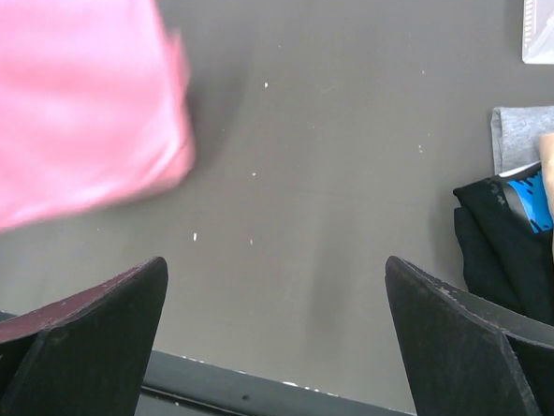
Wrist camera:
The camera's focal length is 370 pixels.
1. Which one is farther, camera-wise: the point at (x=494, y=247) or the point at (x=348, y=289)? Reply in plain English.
The farther one is the point at (x=348, y=289).
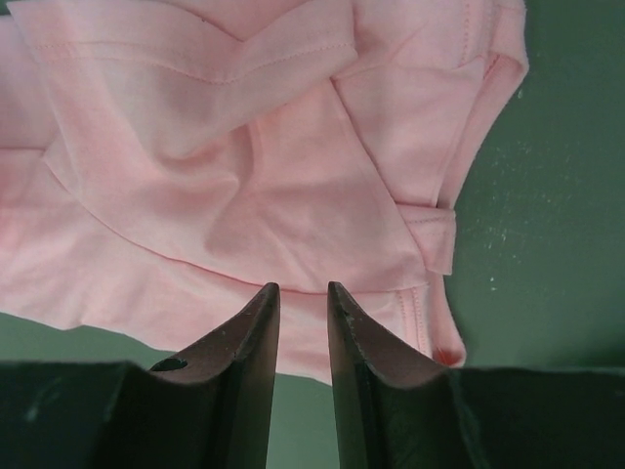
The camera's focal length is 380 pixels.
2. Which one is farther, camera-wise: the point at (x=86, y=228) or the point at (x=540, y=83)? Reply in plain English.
The farther one is the point at (x=86, y=228).
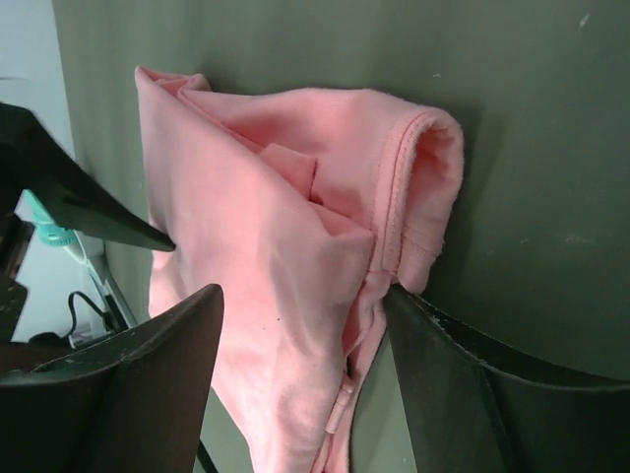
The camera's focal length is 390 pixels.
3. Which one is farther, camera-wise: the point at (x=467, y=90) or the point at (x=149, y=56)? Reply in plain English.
The farther one is the point at (x=149, y=56).
